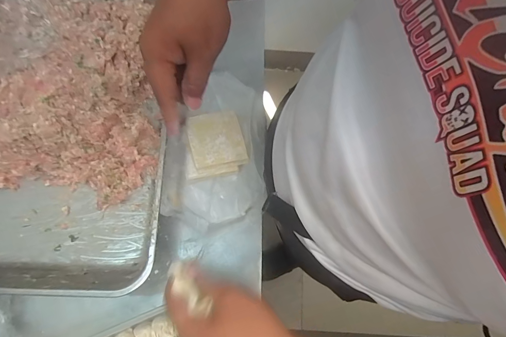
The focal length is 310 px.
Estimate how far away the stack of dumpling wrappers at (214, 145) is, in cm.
49.5
